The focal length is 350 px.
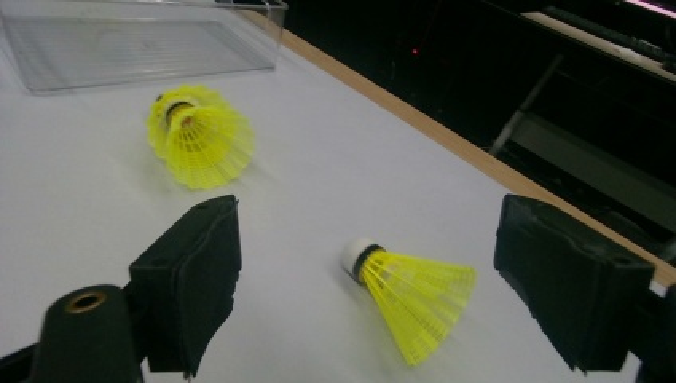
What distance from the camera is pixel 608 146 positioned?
4.521 feet

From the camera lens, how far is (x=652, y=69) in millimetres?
937

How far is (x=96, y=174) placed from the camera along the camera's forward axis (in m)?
0.239

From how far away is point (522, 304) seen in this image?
26.1cm

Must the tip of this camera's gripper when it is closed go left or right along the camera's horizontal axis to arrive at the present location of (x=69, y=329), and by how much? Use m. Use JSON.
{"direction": "left", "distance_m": 0.050}

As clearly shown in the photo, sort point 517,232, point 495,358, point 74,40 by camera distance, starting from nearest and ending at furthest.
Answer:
1. point 517,232
2. point 495,358
3. point 74,40

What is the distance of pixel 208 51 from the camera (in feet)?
1.384

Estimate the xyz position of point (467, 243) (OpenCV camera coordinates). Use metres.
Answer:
(0.112, 0.044, 0.296)

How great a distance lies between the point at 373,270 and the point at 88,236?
17.1 centimetres

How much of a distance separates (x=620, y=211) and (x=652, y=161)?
0.744 feet

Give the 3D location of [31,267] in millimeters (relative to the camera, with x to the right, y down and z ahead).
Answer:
(-162, 40, 182)

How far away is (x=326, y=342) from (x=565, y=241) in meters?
0.154

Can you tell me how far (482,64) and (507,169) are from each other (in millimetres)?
1221

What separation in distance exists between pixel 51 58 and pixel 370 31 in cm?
143.4

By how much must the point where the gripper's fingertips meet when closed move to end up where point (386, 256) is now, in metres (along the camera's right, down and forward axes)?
(0.022, 0.034, 0.104)

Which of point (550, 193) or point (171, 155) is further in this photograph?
point (550, 193)

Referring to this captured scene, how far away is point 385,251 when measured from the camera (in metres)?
0.222

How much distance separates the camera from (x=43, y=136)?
253 millimetres

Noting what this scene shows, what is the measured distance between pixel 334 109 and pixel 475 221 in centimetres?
20.0

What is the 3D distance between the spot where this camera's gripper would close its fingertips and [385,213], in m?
0.185

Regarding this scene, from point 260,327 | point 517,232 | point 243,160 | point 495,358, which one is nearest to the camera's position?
point 517,232

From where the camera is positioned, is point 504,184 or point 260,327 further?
point 504,184

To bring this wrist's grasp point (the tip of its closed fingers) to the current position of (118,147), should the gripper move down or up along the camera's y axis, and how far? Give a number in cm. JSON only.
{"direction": "up", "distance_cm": 4.0}

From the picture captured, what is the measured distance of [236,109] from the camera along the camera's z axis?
13.76 inches

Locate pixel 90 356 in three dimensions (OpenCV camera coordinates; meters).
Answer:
(-0.034, 0.023, 0.047)

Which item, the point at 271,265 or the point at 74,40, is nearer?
the point at 271,265

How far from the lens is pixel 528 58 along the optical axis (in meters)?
1.388
